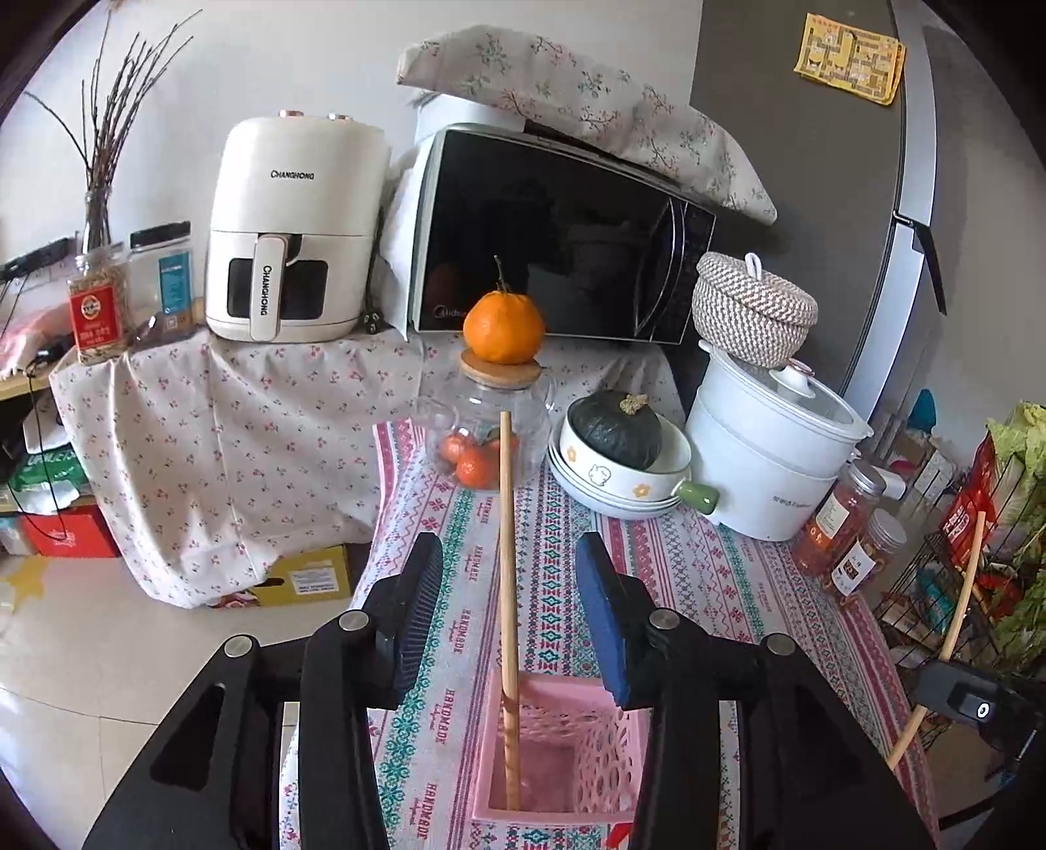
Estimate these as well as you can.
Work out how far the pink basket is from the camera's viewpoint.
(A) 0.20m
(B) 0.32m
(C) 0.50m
(A)
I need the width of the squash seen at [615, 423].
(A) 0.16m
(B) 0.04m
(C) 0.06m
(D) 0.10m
(D)
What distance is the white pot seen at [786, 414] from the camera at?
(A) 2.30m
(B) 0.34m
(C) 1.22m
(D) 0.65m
(B)
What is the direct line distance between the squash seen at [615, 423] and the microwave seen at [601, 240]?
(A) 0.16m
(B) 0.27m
(B)
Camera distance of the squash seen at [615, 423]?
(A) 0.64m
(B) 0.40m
(B)
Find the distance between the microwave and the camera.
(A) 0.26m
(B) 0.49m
(B)
